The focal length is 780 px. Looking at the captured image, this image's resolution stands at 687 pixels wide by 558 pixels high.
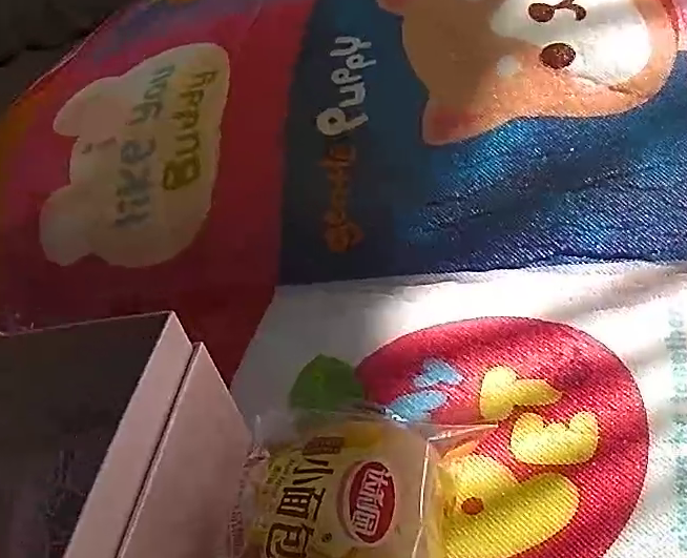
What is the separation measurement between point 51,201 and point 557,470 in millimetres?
334

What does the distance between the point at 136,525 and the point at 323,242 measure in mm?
187

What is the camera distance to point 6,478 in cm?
29.1

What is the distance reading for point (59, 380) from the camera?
0.278m

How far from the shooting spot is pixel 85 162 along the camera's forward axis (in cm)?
44.1

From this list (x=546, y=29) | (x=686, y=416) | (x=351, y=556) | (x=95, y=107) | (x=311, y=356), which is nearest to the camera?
(x=351, y=556)

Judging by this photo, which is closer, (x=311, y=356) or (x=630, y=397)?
(x=630, y=397)

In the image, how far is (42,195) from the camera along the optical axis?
0.448 m

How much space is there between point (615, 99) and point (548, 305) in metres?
0.107

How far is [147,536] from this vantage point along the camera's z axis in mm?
216

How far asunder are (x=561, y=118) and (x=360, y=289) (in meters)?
0.120

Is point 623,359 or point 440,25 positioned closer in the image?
point 623,359

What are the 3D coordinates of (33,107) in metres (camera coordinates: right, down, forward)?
(-0.217, -0.125, 0.513)

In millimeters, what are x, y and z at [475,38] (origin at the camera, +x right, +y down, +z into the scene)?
(64, -122, 379)

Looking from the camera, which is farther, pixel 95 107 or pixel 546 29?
pixel 95 107

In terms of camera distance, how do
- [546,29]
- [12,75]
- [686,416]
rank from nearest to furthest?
[686,416] < [546,29] < [12,75]

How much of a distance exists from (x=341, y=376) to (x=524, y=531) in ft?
0.346

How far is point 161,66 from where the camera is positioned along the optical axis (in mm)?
458

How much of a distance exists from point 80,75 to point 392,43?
0.235m

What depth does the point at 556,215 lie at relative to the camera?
1.087 feet

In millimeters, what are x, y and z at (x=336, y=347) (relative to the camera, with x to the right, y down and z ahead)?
(-3, 28, 324)

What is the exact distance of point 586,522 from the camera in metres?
0.224

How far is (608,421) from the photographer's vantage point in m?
0.252
